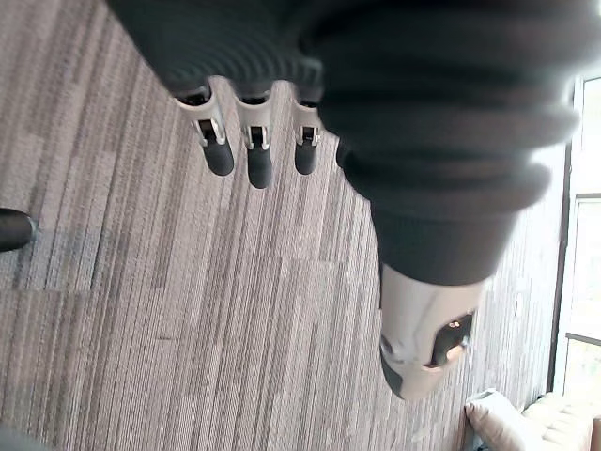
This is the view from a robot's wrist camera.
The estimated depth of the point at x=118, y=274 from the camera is 53.3 centimeters.
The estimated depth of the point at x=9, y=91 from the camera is 43.6 centimeters.
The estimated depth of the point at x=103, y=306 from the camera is 52.0 centimeters.
